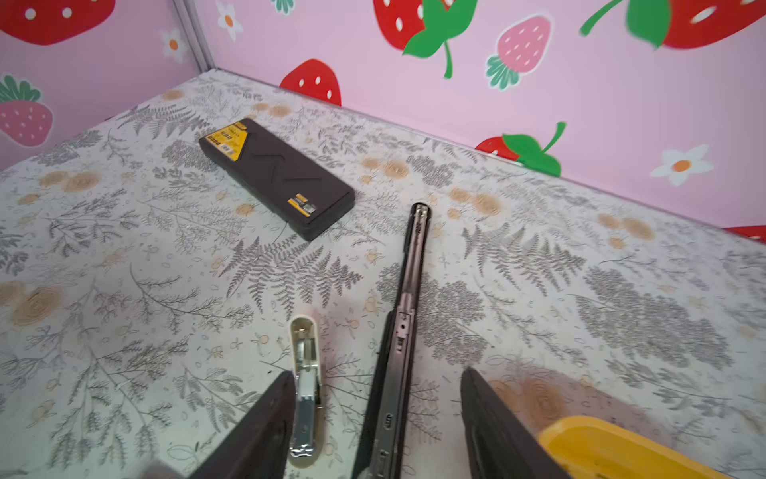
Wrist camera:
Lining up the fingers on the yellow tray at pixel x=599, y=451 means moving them 6.5 inches to the right and 5.4 inches down.
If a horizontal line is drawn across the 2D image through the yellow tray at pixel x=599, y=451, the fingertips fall above it.
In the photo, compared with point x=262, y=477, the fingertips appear higher.
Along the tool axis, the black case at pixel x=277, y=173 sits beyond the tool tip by 12.0 inches.
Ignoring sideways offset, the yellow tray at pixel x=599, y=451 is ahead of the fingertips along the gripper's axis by 1.8 inches.
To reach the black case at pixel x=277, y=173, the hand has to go left.
